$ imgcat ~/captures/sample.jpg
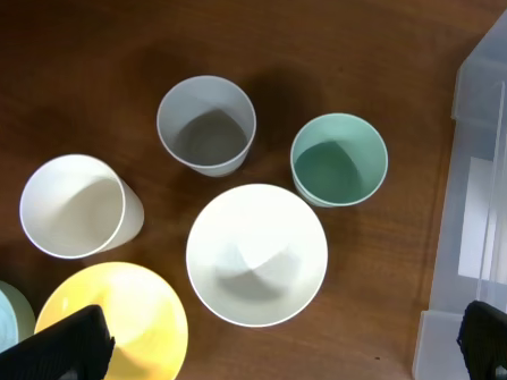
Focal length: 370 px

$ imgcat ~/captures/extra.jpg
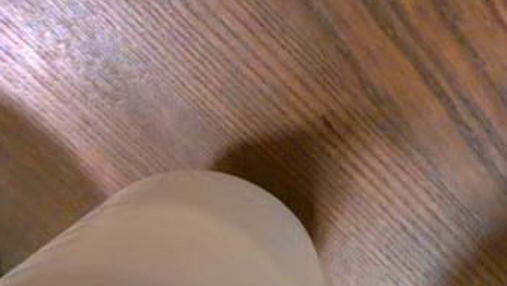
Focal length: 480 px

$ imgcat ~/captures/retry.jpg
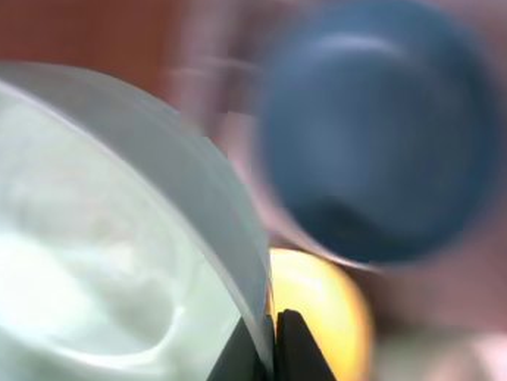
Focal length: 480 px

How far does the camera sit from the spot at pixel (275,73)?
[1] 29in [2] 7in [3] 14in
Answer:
3
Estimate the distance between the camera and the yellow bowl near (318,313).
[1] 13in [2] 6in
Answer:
1
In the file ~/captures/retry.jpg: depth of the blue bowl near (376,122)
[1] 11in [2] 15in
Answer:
2
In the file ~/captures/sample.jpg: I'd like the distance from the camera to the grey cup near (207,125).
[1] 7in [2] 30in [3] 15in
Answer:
3
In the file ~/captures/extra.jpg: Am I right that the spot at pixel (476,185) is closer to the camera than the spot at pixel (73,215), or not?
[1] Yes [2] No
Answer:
1
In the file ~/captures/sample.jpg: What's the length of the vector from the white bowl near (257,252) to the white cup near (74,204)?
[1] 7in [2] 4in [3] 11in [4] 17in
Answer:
1
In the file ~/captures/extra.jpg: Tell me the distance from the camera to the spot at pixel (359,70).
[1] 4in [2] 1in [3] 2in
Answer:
1
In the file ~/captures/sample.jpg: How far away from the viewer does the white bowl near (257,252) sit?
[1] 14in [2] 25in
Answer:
1
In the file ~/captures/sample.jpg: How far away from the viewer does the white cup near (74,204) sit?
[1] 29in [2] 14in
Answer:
2
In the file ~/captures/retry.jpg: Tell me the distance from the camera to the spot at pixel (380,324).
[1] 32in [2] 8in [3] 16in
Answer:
3
